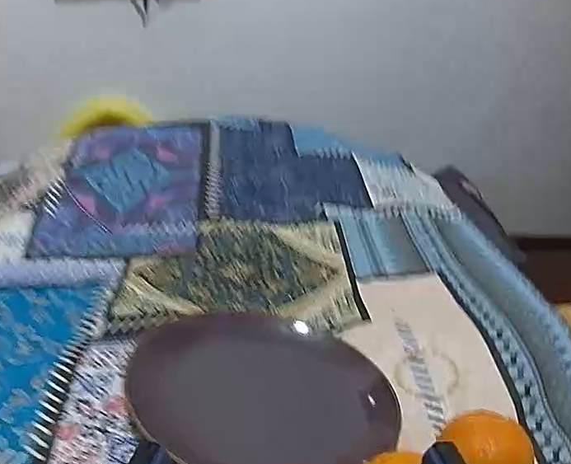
what is distance of the spot at pixel 212,313 to the camera
(in centimetres)
~40.9 centimeters.
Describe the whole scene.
A dark purplish plate rests on a surface covered with a patchwork-patterned cloth in blues, creams and other colours. Orange fruits are near the bottom edge, partly behind the dark tips of the gripper. A plain grey wall fills the background, with a blurry yellow object at the far left edge of the cloth.
Which object, the spot at pixel 176,430 or the empty purple plate located at 265,401, has more distance to the camera?
The empty purple plate located at 265,401.
what is distance between the empty purple plate located at 265,401 and the spot at pixel 176,430
(in centimetres)
~7.4 centimeters.
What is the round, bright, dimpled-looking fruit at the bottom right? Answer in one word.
Orange
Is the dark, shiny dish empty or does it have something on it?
Empty
